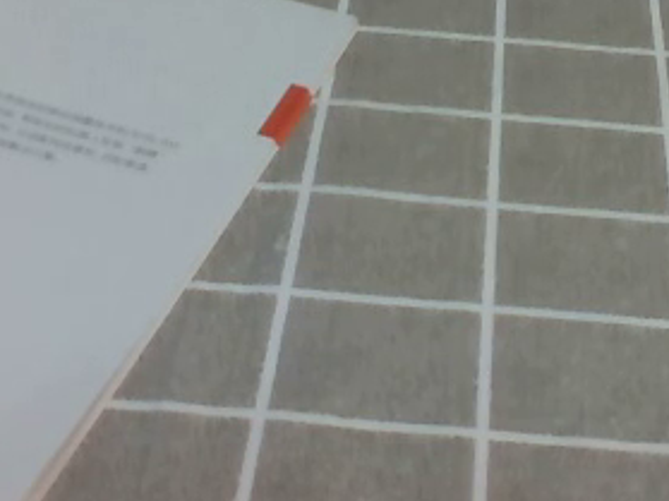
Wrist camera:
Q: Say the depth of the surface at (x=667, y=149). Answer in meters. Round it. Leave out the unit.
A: 0.39
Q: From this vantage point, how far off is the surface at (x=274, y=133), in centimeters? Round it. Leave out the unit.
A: 39
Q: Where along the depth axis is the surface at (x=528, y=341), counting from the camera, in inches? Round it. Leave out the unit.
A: 13
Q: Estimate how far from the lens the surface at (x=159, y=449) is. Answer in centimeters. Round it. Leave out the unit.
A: 31
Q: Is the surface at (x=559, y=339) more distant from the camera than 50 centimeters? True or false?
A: False
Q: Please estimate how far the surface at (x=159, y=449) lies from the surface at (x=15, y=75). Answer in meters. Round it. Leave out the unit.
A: 0.14
